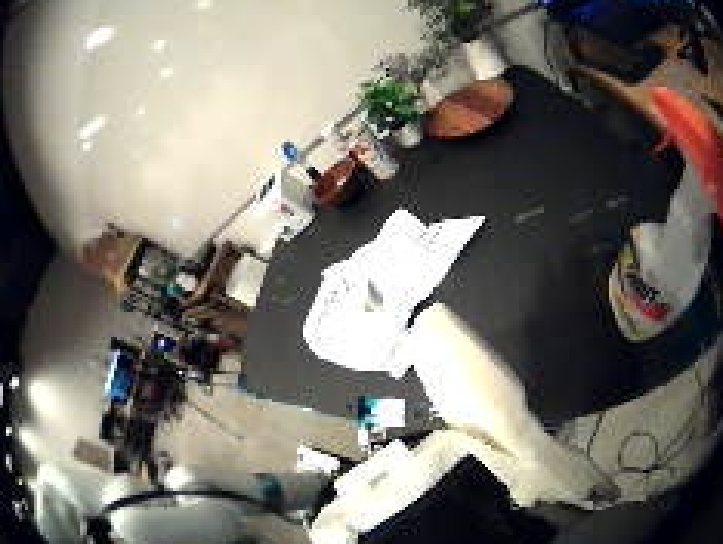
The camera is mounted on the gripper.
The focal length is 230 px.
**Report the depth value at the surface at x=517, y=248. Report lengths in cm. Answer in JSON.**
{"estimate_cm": 34.8}

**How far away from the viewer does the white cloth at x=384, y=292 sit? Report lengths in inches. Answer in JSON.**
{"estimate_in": 17.0}

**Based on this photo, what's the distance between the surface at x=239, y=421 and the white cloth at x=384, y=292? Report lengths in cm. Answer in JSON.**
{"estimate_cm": 237.5}

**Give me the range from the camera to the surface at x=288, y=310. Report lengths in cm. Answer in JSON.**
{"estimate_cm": 70.0}

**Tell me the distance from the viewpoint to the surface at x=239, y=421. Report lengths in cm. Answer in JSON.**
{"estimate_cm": 189.7}

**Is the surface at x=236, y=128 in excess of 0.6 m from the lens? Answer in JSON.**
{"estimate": true}

